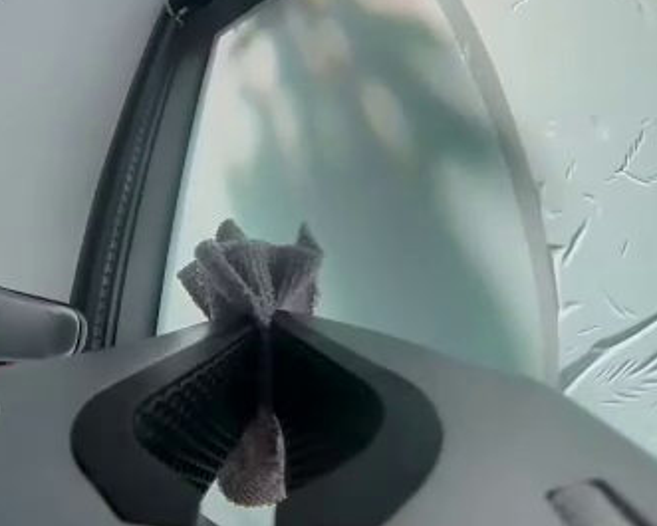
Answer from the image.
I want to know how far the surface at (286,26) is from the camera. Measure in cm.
I'd say 33.6 centimetres.
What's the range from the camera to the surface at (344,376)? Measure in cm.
Looks like 8.3 centimetres.
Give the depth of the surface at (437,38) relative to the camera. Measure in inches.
The camera is 9.0 inches from the surface at (437,38).
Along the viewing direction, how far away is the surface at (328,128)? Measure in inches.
11.0 inches.
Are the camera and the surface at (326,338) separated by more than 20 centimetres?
nope
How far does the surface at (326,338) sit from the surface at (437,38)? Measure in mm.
About 285 millimetres apart.
